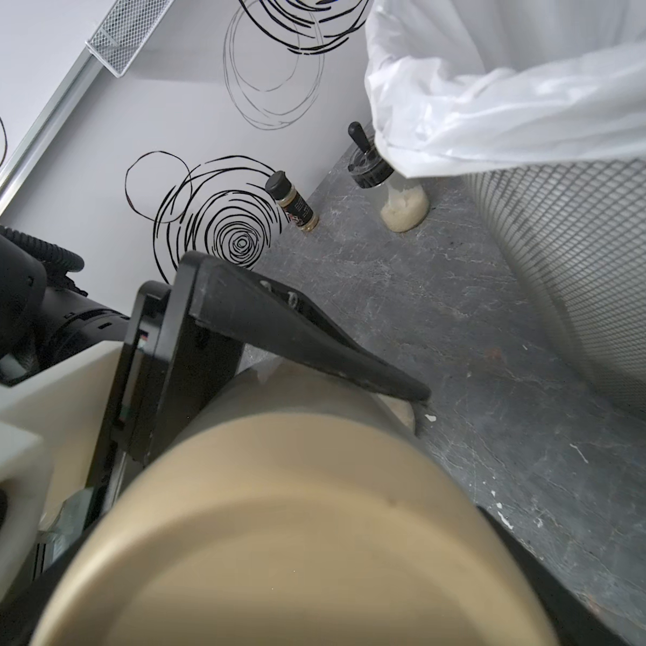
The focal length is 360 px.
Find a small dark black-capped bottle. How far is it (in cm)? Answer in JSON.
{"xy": [280, 187], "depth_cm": 59.9}
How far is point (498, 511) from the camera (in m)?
0.290
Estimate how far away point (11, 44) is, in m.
0.506
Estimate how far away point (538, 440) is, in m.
0.294
